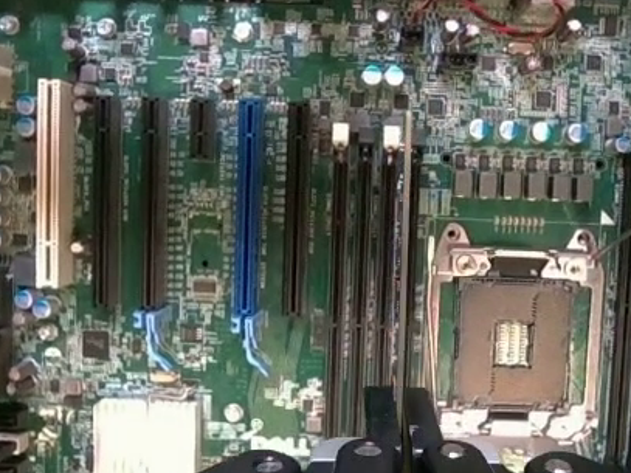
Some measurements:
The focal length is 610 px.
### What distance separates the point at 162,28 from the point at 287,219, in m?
0.098 metres

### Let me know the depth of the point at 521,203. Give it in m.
0.258 metres

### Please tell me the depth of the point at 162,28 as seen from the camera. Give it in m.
0.263 metres

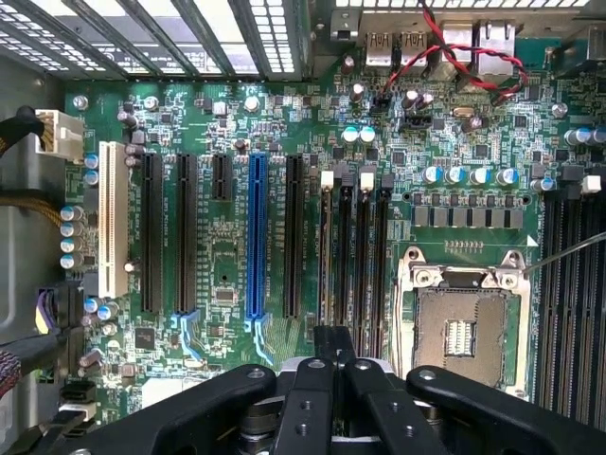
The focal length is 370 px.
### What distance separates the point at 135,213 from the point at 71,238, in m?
0.038 metres

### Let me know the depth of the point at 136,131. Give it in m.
0.213 metres

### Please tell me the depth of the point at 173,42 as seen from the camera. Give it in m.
0.168 metres

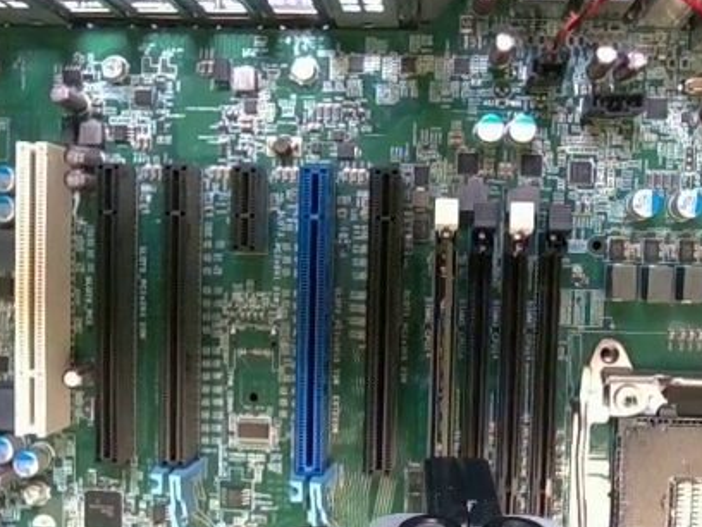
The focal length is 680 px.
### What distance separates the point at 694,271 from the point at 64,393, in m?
0.192 metres

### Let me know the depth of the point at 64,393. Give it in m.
0.212 metres

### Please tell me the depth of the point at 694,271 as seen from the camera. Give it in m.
0.189 metres

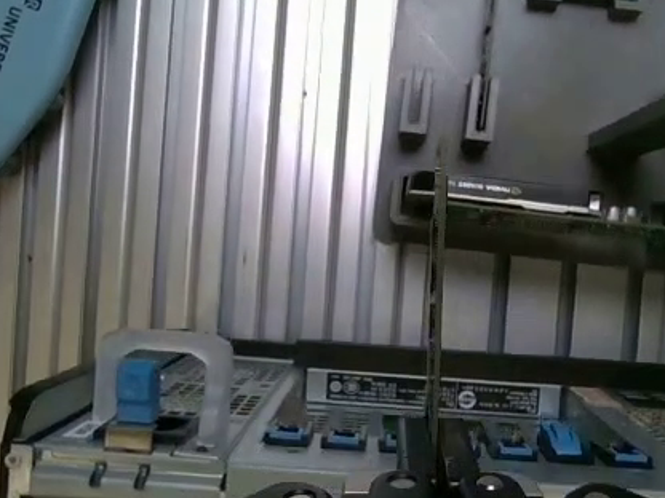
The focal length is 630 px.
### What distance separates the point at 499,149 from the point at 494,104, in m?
0.028 metres

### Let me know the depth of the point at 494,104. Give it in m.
0.337 metres

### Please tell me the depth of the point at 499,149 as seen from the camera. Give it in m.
0.354 metres

